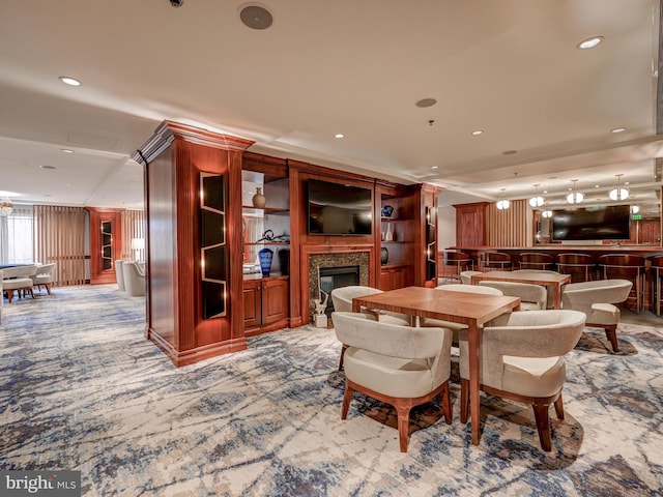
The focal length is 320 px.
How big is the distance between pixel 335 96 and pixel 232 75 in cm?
86

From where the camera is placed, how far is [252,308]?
448 cm

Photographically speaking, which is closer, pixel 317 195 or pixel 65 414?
pixel 65 414

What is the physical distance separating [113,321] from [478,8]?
6.28 meters

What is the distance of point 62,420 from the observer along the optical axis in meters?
2.35

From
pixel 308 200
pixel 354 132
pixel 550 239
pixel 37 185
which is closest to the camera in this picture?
pixel 354 132

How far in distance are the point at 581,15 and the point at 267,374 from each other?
11.8 feet

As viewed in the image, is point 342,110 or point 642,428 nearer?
point 642,428

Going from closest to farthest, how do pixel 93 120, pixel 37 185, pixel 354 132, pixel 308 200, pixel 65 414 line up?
pixel 65 414 < pixel 93 120 < pixel 354 132 < pixel 308 200 < pixel 37 185

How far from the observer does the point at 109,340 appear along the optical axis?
4.34 m

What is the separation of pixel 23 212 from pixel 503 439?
516 inches

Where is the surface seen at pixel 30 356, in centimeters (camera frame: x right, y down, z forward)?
(-349, 126, 372)

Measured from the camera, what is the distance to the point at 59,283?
1001 centimetres

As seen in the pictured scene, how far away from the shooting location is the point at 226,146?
3730 mm

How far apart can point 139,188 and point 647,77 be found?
27.9ft

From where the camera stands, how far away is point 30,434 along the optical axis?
218cm

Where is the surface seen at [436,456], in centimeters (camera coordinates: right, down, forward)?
(63, 124, 192)

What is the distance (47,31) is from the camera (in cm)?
190

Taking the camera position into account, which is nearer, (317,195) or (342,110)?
(342,110)

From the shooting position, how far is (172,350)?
11.7 feet

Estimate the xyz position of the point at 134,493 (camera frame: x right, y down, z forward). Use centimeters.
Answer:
(-102, 126, 165)

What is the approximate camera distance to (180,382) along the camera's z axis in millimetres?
3002

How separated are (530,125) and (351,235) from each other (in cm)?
305
